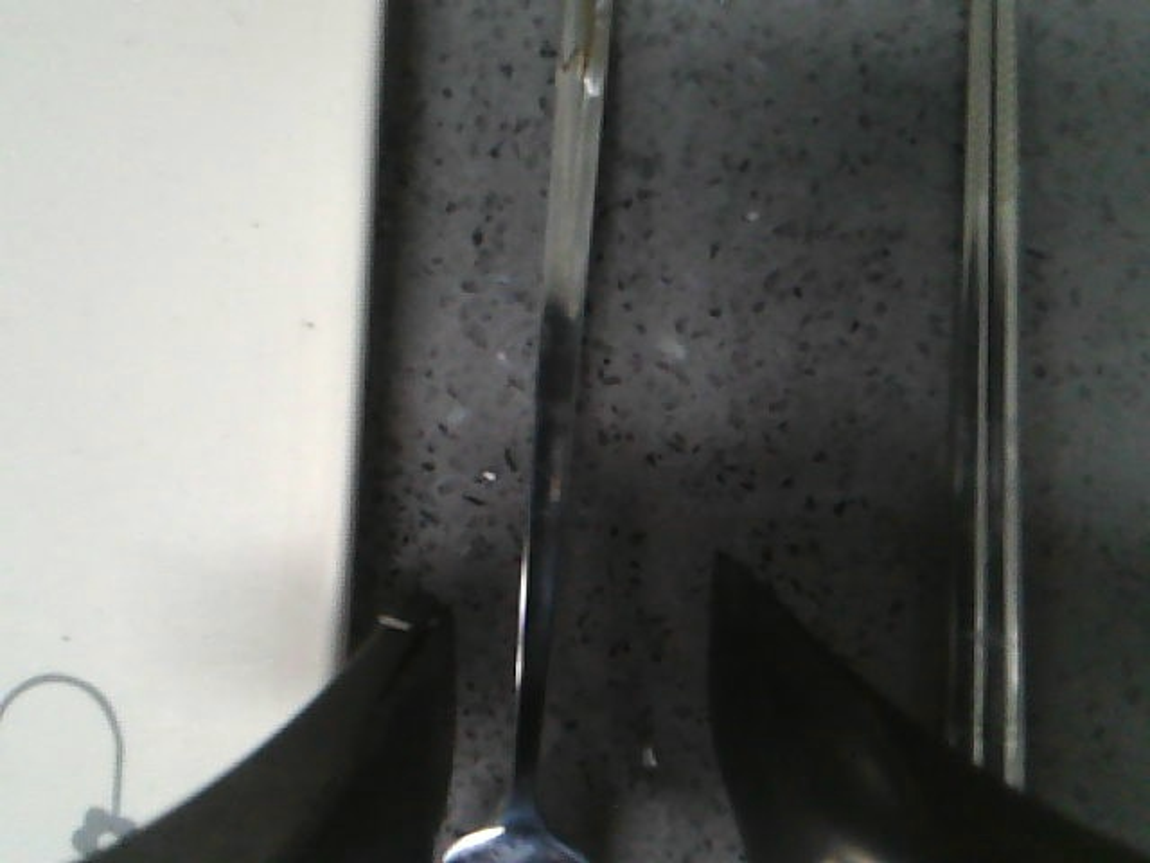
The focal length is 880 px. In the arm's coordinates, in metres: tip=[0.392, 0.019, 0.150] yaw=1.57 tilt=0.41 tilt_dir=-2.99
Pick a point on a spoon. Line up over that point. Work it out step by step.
Spoon: at (516, 836)
Spot straight below the gripper: (603, 609)
Error right in the picture ~ -0.016 m
Error up in the picture ~ -0.037 m
Picture right, in the arm's axes = (cos(yaw), sin(yaw)) = (cos(1.57), sin(1.57)) = (0.001, 1.000)
Picture up, in the arm's axes = (-sin(yaw), cos(yaw)) = (-1.000, 0.001)
Move = error right * picture right + error up * picture up = -0.016 * (0.001, 1.000) + (-0.037) * (-1.000, 0.001) = (0.037, -0.016) m
Target = tip + move = (0.392, 0.019) + (0.037, -0.016) = (0.429, 0.003) m
Distance to move = sqrt(0.037**2 + (-0.016)**2) = 0.040 m
Already lined up (within 0.02 m)? 0.040 >= 0.02, so no
